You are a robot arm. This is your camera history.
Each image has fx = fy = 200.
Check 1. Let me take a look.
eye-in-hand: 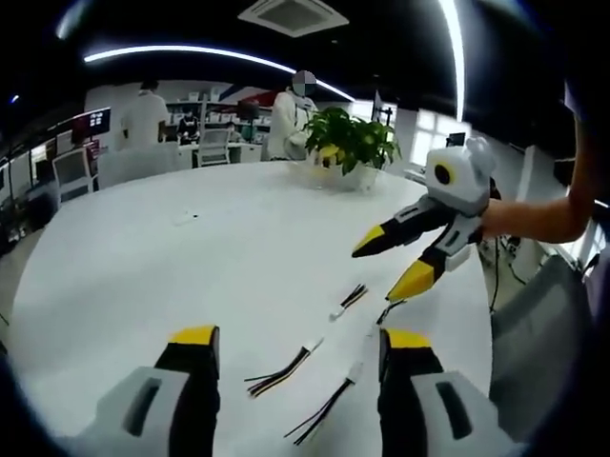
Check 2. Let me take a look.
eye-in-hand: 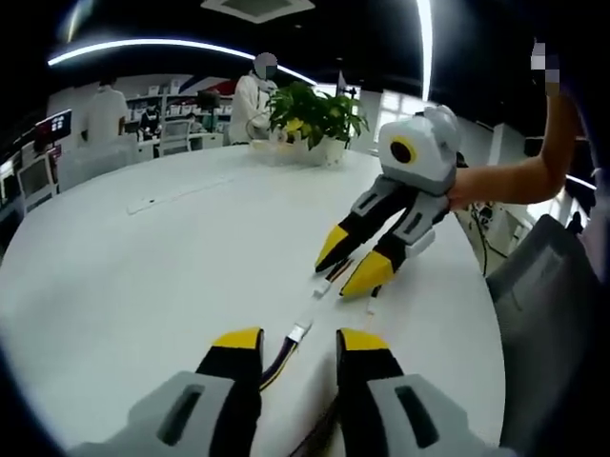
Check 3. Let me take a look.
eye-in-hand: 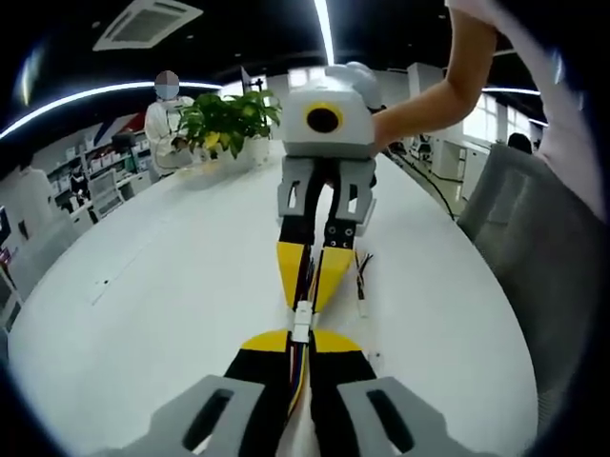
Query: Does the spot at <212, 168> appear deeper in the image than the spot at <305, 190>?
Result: Yes
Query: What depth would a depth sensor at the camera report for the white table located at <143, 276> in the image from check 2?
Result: 6.1 inches
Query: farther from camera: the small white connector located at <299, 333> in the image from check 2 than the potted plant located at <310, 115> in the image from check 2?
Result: No
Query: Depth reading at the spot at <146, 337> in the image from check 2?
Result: 4.1 inches
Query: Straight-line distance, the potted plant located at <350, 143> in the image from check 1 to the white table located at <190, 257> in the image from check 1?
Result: 24.1 inches
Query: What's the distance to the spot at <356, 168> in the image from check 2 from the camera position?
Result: 32.1 inches
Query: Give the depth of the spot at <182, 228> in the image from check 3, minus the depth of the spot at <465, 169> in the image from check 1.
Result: 8.1 inches
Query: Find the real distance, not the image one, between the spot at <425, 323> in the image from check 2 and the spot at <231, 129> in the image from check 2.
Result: 61.0 inches
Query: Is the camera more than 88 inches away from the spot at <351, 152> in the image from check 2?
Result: No
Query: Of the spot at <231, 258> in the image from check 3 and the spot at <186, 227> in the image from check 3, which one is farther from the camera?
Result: The spot at <186, 227> in the image from check 3
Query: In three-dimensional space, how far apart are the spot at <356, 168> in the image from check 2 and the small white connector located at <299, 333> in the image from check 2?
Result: 31.6 inches
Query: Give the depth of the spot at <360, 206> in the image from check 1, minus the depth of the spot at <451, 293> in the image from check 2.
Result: 16.1 inches
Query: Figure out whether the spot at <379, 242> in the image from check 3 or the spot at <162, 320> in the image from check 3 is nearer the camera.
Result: The spot at <162, 320> in the image from check 3
